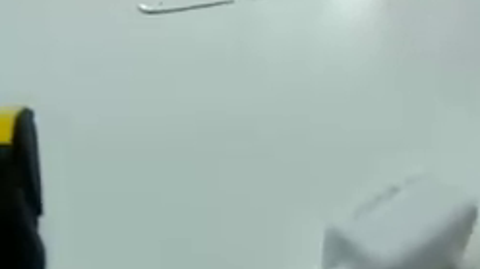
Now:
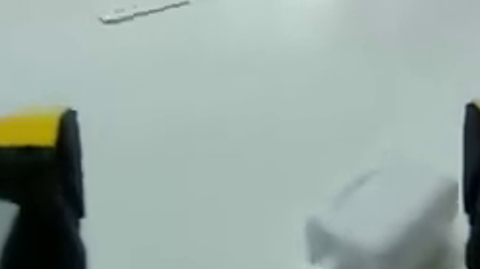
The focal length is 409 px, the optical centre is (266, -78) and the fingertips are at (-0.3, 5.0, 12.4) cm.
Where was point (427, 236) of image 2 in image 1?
[437, 258]
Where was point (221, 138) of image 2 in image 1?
[247, 140]
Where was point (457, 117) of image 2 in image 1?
out of view
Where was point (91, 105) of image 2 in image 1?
[111, 95]
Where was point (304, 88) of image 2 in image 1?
[337, 99]
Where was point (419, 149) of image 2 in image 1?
[439, 171]
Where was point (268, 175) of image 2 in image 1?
[289, 180]
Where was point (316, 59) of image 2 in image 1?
[352, 72]
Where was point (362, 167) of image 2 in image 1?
[385, 182]
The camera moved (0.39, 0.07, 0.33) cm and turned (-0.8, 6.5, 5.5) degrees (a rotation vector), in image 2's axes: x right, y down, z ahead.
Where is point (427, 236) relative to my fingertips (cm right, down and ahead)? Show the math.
Match in image 1: (437, 258)
Lens distortion: too large to triangulate
Estimated depth: about 9.8 cm
Right of the camera: about 5.4 cm
Down from the camera: about 10.5 cm
From the fingertips = (right, down, depth) - fingertips = (5.4, 10.5, 9.8) - (-0.3, 5.0, 12.4) = (5.7, 5.5, -2.6) cm
Between the fingers? no
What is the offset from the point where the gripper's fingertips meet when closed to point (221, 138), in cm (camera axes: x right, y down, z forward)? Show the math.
Match in image 1: (247, 140)
Lens distortion: too large to triangulate
Estimated depth: about 22.3 cm
Right of the camera: about -2.7 cm
Down from the camera: about 13.1 cm
From the fingertips = (right, down, depth) - fingertips = (-2.7, 13.1, 22.3) - (-0.3, 5.0, 12.4) = (-2.4, 8.1, 9.9) cm
Between the fingers? no
